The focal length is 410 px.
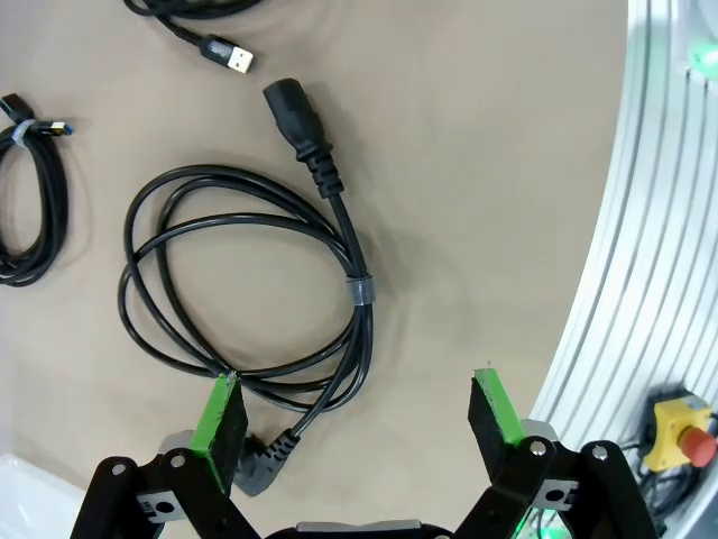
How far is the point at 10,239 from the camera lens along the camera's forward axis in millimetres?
242

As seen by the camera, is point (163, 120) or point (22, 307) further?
point (22, 307)

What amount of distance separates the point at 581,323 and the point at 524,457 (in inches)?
13.36

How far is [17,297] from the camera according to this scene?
256mm

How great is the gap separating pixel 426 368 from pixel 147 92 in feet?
0.786

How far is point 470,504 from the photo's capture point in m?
0.266

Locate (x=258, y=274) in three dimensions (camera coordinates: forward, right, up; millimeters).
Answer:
(231, -57, 2)

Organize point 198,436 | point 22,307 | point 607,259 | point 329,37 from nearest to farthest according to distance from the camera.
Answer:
point 198,436 < point 329,37 < point 22,307 < point 607,259

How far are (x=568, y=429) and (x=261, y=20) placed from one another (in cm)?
49.0

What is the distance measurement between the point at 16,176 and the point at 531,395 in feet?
1.329

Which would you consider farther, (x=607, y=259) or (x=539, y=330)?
(x=607, y=259)

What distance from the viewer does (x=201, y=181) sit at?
21.3 cm

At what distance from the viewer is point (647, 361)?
0.378m

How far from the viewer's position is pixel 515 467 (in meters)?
0.088

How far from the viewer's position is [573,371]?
0.389 metres

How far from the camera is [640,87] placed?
0.302 metres

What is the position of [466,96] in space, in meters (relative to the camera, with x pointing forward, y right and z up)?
(0.195, 0.058, 0.096)
